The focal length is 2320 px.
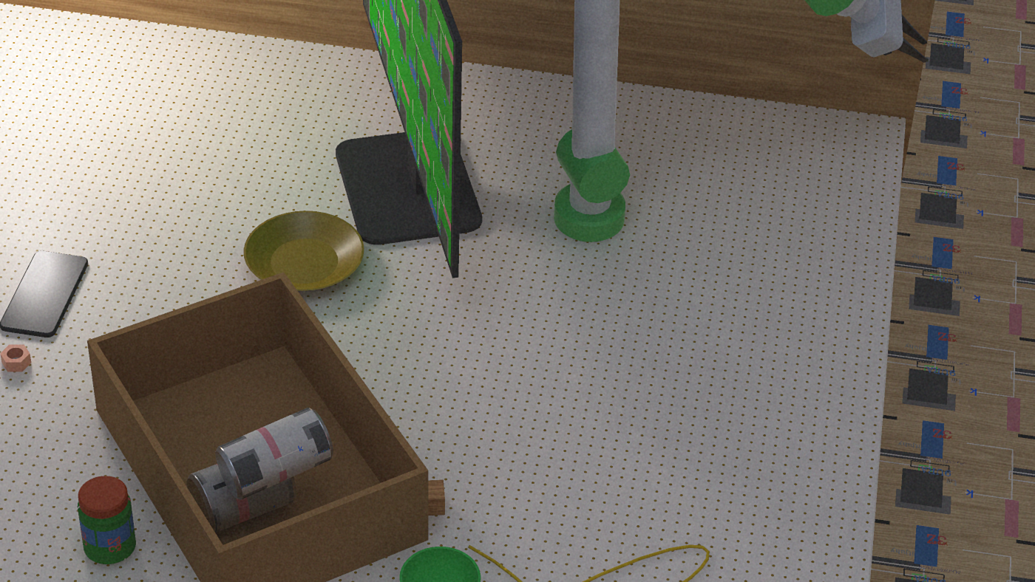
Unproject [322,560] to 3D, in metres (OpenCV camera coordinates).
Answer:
(-0.222, 0.307, 2.638)

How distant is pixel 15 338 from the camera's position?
9.663 feet

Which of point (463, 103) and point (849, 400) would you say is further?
point (463, 103)

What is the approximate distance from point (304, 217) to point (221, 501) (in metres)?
0.557

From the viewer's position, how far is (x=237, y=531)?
2715mm

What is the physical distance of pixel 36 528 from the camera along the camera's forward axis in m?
2.713

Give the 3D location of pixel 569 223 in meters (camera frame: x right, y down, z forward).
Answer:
(0.070, -0.090, 3.097)

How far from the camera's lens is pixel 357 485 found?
2.773 m

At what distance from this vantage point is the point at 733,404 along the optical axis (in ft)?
9.501

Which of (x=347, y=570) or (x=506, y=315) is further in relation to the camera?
(x=506, y=315)

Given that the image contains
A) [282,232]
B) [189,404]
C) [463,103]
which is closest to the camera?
[189,404]

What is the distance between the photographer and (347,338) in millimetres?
2963

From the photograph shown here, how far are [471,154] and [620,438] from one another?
1.885 ft

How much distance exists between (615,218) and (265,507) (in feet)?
2.231

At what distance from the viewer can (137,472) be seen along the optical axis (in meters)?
2.767

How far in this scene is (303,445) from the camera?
103.99 inches

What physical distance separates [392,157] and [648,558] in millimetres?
784
